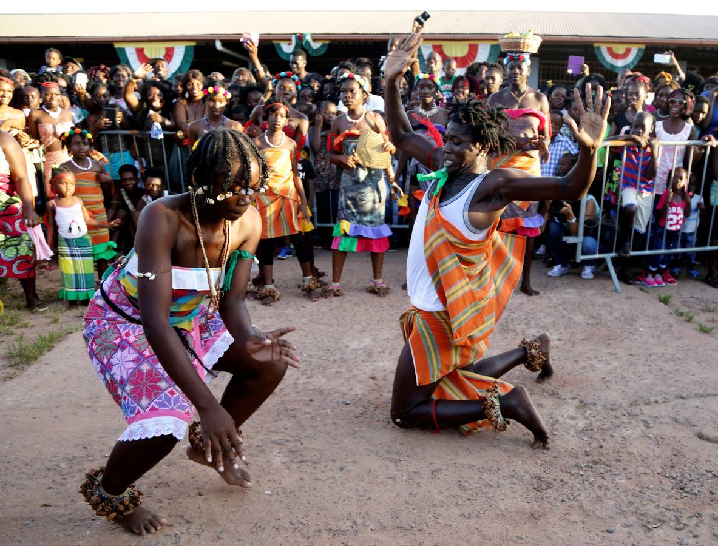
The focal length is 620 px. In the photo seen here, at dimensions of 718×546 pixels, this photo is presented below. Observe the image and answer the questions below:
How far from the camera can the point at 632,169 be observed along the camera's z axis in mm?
5891

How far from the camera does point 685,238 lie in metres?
6.31

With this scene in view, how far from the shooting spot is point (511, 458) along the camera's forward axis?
307 centimetres

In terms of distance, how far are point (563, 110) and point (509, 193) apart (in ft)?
15.6

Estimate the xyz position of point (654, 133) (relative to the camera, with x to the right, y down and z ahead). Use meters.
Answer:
(2.92, -1.38, 6.10)

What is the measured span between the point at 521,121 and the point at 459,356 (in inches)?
110

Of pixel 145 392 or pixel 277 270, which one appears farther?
pixel 277 270

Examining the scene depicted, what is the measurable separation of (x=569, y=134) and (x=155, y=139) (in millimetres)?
4664

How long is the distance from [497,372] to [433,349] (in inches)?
21.9

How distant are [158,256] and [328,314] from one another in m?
3.07

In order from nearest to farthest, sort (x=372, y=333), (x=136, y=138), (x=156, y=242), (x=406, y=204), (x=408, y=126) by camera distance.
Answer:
(x=156, y=242) < (x=408, y=126) < (x=372, y=333) < (x=406, y=204) < (x=136, y=138)

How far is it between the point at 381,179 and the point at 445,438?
3.09 meters

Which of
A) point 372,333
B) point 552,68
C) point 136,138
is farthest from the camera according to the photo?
point 552,68

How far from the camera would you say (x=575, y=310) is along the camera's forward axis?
520cm

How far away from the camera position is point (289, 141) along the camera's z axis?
5.71 metres

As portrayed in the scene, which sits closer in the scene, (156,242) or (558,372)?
(156,242)

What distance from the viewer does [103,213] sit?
20.1 feet

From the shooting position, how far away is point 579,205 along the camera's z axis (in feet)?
20.0

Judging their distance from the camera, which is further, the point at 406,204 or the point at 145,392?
the point at 406,204

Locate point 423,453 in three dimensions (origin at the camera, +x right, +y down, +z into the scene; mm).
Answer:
(329, 915, 3135)

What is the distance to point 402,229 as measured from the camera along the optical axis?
7.52m

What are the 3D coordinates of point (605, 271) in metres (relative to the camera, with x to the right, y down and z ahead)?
(2.50, -0.02, 6.27)

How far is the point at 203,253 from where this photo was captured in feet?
8.07
